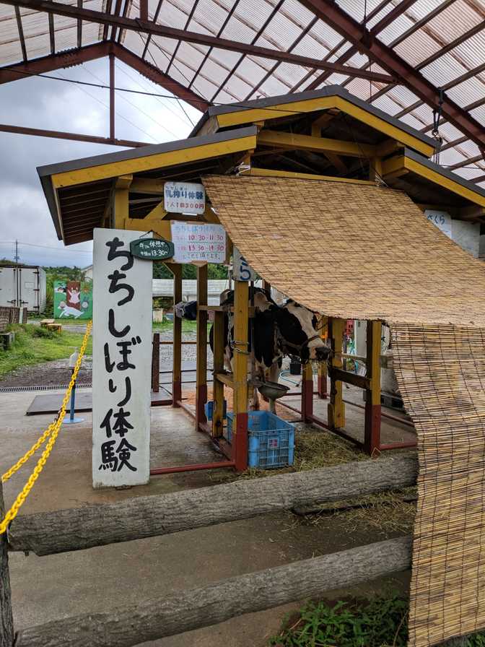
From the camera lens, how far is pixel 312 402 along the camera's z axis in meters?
8.59

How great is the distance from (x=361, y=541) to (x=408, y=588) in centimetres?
67

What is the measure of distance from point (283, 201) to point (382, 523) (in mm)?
3594

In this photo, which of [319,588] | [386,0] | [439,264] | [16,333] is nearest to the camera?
[319,588]

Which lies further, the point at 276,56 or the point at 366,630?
the point at 276,56

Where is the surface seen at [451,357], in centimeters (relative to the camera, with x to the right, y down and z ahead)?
(131, 21, 283)

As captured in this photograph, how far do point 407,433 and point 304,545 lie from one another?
3.91 m

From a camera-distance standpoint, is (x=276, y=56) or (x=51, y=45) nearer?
(x=276, y=56)

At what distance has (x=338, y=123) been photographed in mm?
6027

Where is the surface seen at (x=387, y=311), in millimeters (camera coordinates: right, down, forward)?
(1007, -83, 3148)

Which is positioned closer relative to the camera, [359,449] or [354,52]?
[359,449]

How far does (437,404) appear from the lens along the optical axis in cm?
263

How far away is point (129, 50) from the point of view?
607 inches

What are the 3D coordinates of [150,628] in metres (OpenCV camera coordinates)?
(-0.43, 1.43, 2.12)

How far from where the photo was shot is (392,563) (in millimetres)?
2656

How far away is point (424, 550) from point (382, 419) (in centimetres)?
590

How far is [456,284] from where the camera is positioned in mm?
4320

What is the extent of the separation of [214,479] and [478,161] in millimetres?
11788

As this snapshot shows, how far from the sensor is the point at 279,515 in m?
4.79

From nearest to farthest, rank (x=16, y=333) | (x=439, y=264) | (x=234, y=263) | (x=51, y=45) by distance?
(x=439, y=264) → (x=234, y=263) → (x=51, y=45) → (x=16, y=333)

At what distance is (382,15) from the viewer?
1015 cm

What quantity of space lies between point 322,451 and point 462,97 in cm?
946

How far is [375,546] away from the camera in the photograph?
8.79ft
